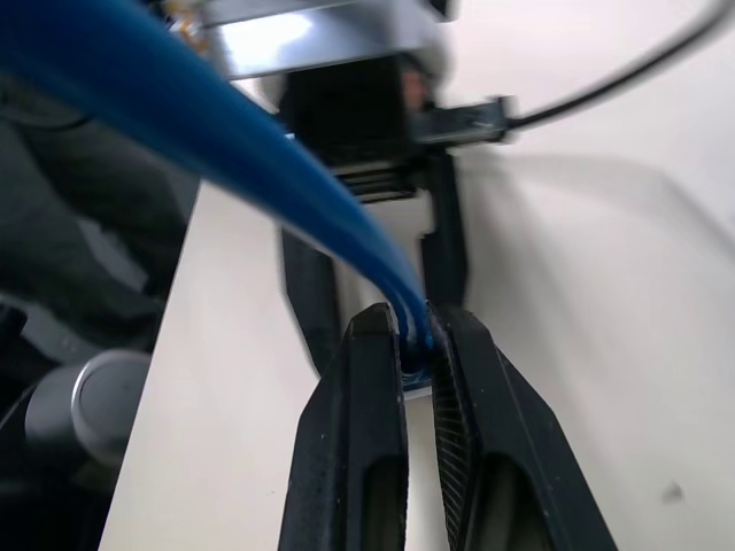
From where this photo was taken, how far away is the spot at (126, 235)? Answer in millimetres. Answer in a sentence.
It's about 855 mm away.
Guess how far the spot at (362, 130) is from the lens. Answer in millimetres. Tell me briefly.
Estimated at 128 mm.
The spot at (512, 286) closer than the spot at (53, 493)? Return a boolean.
True
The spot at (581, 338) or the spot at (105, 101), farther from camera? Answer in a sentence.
The spot at (581, 338) lies farther out.
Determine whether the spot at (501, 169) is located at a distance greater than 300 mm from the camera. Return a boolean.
False
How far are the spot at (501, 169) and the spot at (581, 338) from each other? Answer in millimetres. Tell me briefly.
Looks like 89 mm.
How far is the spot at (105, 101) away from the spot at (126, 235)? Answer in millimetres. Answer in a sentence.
That's roughly 921 mm.
